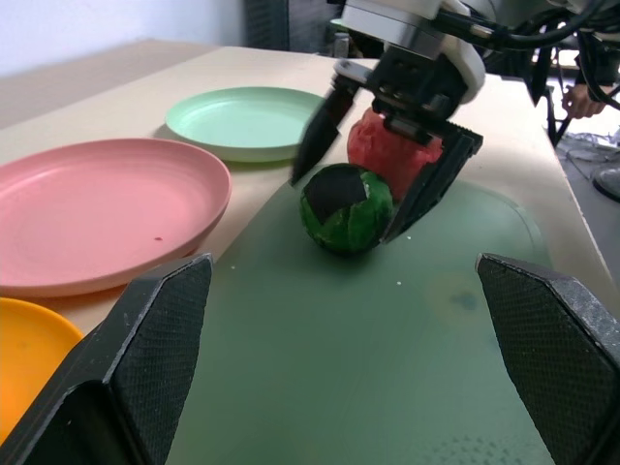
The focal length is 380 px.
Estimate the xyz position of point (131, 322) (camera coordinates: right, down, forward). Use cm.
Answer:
(-3.0, 1.5, 6.4)

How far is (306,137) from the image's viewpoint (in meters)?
0.28

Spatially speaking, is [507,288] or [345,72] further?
[345,72]

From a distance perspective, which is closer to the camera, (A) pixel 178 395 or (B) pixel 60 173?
(A) pixel 178 395

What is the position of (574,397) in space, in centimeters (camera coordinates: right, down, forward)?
(4.6, 2.8, 6.5)

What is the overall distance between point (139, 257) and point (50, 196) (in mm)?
118

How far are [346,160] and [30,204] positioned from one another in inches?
10.67

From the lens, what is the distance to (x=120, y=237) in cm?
26.7

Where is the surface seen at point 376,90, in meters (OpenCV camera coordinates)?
(0.041, -0.090, 0.240)

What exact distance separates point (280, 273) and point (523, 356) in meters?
0.17

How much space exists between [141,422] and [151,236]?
0.23 metres

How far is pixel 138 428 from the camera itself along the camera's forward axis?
61 millimetres

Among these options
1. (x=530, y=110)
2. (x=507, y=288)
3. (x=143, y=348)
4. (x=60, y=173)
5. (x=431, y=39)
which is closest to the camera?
(x=143, y=348)

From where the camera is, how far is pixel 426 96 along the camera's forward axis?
219mm

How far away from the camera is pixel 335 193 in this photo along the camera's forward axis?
8.93 inches

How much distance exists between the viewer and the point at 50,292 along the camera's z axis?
0.658 feet

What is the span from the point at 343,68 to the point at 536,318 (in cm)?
23.3

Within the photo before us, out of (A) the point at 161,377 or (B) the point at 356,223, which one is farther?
(B) the point at 356,223

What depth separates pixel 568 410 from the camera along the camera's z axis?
0.220 feet

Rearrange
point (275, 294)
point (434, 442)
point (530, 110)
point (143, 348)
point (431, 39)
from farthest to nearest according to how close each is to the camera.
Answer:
point (530, 110) > point (275, 294) > point (431, 39) > point (434, 442) > point (143, 348)

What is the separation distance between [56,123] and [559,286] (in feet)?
1.72

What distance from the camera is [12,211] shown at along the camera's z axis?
282 millimetres

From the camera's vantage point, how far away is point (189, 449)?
151 millimetres
